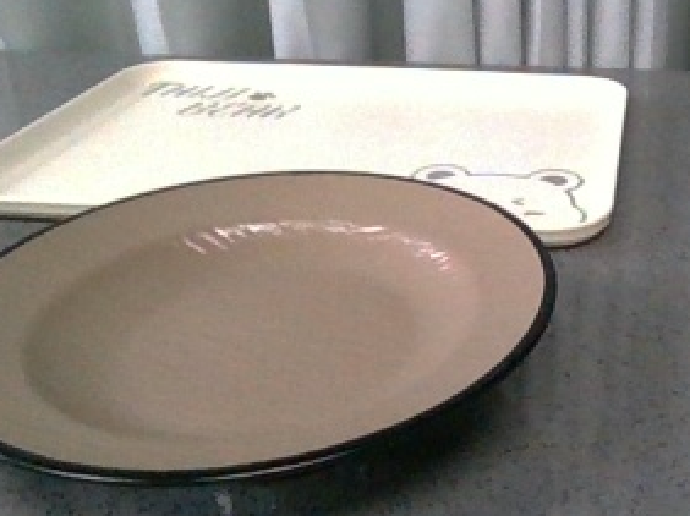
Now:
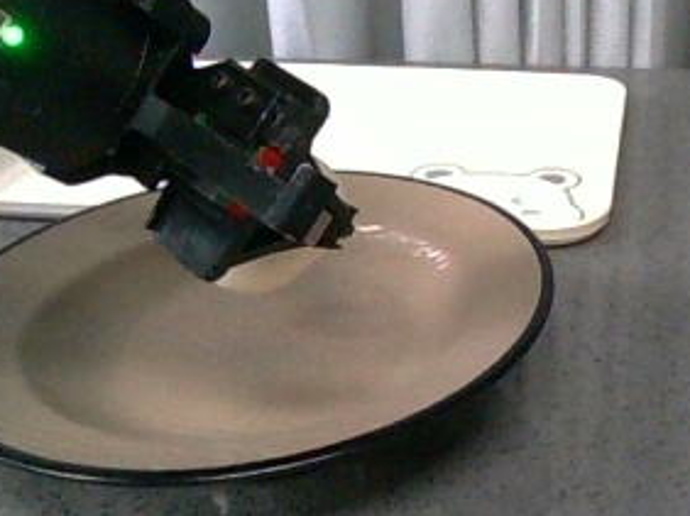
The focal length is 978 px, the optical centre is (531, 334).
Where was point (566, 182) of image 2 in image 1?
[568, 183]
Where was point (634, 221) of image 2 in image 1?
[636, 222]
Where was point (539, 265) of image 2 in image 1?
[541, 266]
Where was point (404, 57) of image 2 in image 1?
[406, 58]
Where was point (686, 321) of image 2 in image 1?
[687, 322]
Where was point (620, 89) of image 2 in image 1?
[621, 90]
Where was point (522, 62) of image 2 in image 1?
[523, 64]
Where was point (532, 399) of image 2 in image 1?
[534, 401]
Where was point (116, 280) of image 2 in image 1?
[119, 280]
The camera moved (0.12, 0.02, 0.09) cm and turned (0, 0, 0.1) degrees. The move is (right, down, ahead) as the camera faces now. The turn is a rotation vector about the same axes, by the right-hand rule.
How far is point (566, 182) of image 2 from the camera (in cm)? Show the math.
Match in image 1: (568, 183)
Lens distortion: small
With the camera's turn undone = (568, 183) rotated by (0, 0, -0.1) degrees = (568, 183)
Shift in x = 568 - 566 = 2 px, too small to triangulate
Depth ≈ 57.3 cm
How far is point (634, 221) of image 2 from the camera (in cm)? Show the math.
Match in image 1: (636, 222)
Lens distortion: small
With the camera's turn undone = (636, 222) rotated by (0, 0, -0.1) degrees = (636, 222)
Shift in x = 636 - 634 = 2 px, too small to triangulate
Depth ≈ 53.5 cm
